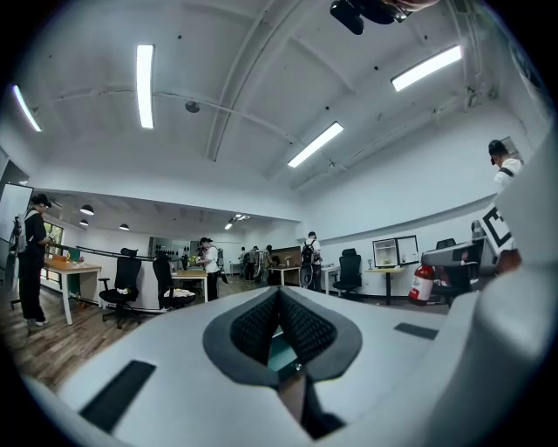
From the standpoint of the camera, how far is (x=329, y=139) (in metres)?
1.81

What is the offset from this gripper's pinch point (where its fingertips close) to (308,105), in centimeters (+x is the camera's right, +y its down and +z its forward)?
(49.9, -203.5, 164.0)

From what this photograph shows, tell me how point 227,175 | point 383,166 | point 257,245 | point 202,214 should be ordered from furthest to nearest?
point 257,245 → point 202,214 → point 227,175 → point 383,166

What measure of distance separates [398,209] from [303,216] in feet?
8.33

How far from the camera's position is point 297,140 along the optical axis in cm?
209.5

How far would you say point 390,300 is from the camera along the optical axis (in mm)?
1649

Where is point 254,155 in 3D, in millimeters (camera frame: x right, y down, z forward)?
(-579, -1622, 2956)

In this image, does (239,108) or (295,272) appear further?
(295,272)

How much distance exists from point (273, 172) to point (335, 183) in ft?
5.49

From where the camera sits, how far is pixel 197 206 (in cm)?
248.6

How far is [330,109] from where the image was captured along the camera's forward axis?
1775mm

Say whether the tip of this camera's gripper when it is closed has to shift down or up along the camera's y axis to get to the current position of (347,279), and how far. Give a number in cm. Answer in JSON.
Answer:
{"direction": "down", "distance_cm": 122.1}

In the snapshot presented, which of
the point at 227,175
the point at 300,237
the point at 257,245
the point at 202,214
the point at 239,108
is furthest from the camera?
the point at 257,245

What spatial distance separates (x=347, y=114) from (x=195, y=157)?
3.29m

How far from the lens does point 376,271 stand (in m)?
1.79

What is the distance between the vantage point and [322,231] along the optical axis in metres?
3.47

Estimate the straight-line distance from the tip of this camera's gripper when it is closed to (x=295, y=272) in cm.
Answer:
468.5

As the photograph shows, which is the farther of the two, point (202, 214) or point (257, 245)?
point (257, 245)

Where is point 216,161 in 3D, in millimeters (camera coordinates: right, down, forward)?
(-1498, -1508, 2872)

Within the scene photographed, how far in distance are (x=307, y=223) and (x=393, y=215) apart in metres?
2.30

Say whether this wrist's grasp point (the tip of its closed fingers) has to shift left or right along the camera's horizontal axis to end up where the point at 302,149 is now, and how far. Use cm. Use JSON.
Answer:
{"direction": "right", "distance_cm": 42.7}

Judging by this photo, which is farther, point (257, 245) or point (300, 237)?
point (257, 245)

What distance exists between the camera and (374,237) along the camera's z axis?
2.44m

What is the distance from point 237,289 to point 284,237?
2.66 metres

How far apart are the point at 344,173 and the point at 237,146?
8.665ft

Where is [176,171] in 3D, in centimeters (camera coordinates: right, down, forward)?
(-219.5, -111.0, 232.7)

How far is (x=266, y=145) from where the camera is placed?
2656 mm
